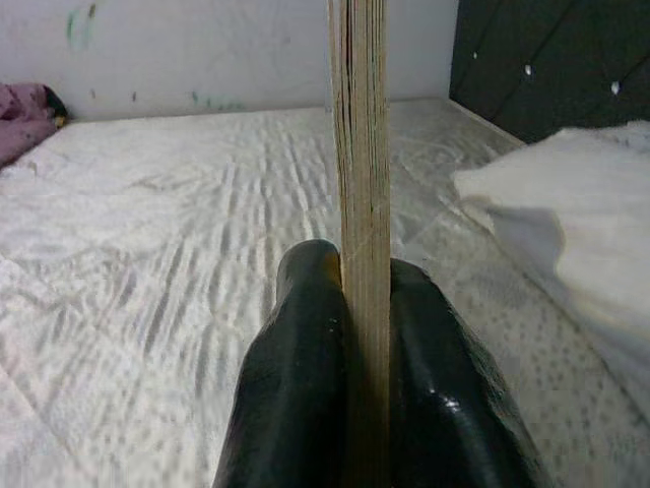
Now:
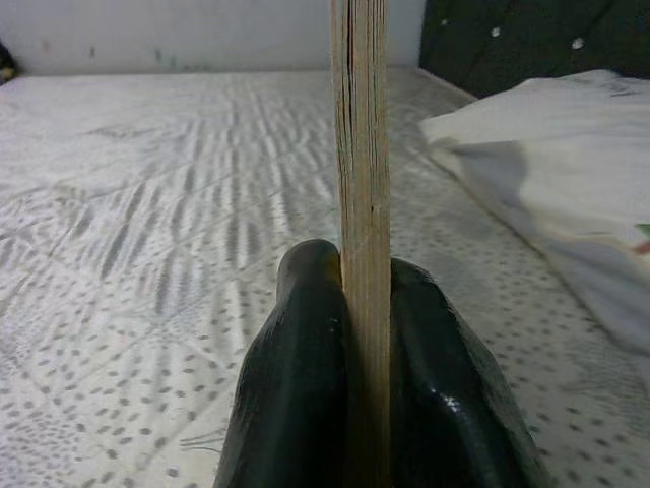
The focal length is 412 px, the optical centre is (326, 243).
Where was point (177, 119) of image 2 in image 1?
[213, 167]
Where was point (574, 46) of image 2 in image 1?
[612, 91]
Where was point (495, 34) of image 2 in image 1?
[528, 71]
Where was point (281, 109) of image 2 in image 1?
[312, 152]
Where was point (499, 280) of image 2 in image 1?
[535, 360]
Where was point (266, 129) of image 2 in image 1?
[298, 177]
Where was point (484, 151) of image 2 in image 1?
[518, 216]
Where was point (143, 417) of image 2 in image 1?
out of view
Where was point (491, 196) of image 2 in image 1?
[525, 261]
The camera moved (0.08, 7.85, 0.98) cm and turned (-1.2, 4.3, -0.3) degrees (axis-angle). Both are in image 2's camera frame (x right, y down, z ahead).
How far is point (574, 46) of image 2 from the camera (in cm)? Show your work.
In image 1: (612, 91)
Lens distortion: small
With the camera's turn undone = (612, 91) rotated by (1.2, -4.3, 0.3) degrees = (571, 90)
Disparity in y = 90 − 46 = 44 px
Pixels from centre = 90 − 243 = -153 px
Depth = (focal length × move down − pixels from centre × move ahead) / disparity = (412 × 7.85 − (-153) × 0.98) / 44 = (3234.2 − (-149.94)) / 44 = 3384.14 / 44 = 76.9 cm
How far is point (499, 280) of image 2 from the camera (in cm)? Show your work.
In image 1: (535, 360)
Lens distortion: small
With the camera's turn undone = (535, 360) rotated by (1.2, -4.3, 0.3) degrees = (496, 348)
Disparity in y = 348 − 280 = 68 px
Pixels from centre = 348 − 243 = 105 px
Depth = (focal length × move down − pixels from centre × move ahead) / disparity = (412 × 7.85 − 105 × 0.98) / 68 = (3234.2 − 102.9) / 68 = 3131.3 / 68 = 46.0 cm
